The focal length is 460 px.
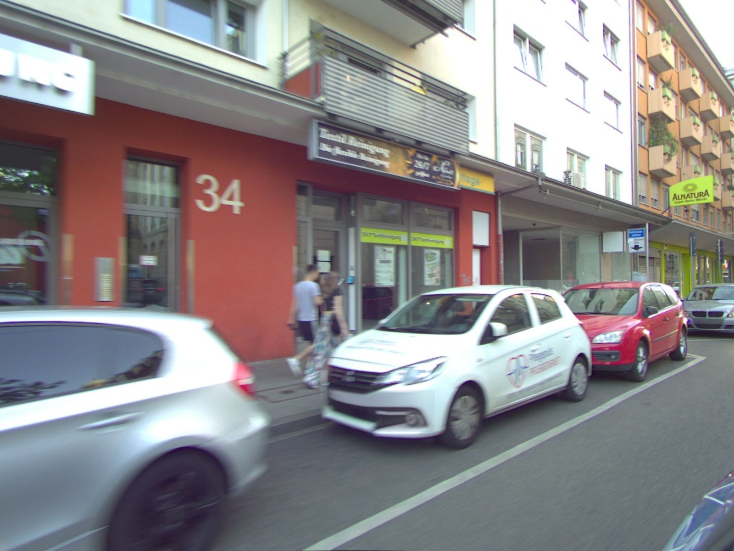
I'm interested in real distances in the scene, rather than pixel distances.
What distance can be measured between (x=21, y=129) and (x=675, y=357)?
11292 millimetres

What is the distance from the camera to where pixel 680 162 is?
26918mm

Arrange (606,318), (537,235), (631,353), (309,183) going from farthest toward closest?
(537,235)
(309,183)
(606,318)
(631,353)

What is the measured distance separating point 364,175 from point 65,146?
542 cm

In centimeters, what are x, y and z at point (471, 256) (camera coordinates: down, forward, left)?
(-49, 1224, -278)

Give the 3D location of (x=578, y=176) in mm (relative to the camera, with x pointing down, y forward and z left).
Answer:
(-3260, 15793, -7241)

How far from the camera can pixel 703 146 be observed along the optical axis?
3078cm

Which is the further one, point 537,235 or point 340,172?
point 537,235

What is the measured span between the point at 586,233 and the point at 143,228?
17.0 meters

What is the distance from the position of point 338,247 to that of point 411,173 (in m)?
2.28

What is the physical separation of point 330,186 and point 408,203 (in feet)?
7.20

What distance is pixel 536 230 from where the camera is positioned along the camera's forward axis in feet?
59.3

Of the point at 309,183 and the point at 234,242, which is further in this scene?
the point at 309,183

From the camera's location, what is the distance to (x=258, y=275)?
7.91 m

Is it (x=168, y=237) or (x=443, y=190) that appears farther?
(x=443, y=190)

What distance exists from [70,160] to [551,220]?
47.0ft

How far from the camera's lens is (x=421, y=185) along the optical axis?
428 inches

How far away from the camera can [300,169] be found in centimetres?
851

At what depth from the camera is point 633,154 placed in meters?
21.7

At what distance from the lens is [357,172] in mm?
9464

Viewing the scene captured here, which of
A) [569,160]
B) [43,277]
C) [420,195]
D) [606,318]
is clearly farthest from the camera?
[569,160]

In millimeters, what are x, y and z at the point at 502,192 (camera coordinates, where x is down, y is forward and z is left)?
(-2274, 13079, -3834)

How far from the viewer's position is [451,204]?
11.9 metres
